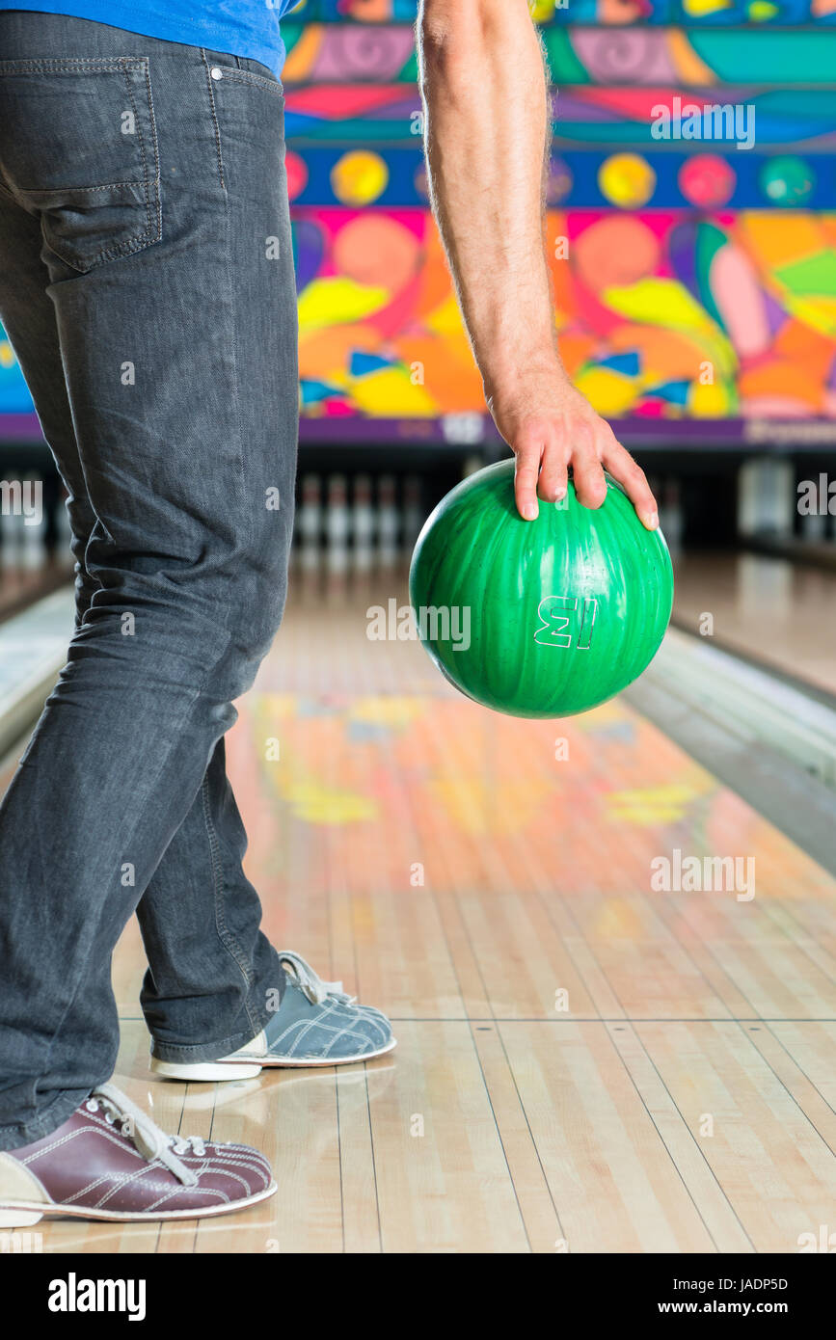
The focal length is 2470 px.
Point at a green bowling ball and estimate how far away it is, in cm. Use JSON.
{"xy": [539, 597], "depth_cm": 207.3}
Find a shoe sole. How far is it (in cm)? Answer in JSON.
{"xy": [252, 1067], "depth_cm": 227.1}
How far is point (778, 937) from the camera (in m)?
2.732
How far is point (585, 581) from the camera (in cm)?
206.2
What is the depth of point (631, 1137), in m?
2.118
